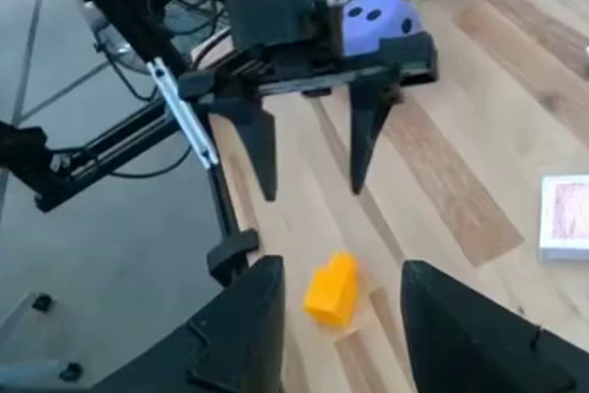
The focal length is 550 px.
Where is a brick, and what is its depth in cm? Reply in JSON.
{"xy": [331, 290], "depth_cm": 45.6}
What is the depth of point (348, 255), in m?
0.479
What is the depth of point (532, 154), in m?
0.482
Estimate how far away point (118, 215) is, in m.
2.208
